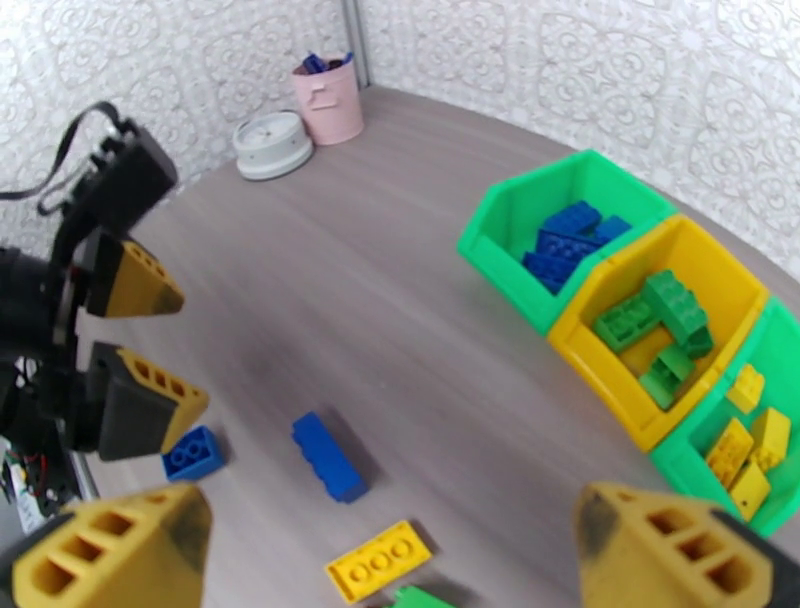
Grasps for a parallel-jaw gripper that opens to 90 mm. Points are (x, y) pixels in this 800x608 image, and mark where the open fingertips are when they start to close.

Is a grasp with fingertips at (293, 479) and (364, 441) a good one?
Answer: Yes

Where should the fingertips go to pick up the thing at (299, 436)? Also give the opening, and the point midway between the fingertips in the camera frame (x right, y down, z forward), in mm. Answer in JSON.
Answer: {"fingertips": [[304, 480], [356, 446]], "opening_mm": 46, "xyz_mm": [-47, 111, 282]}

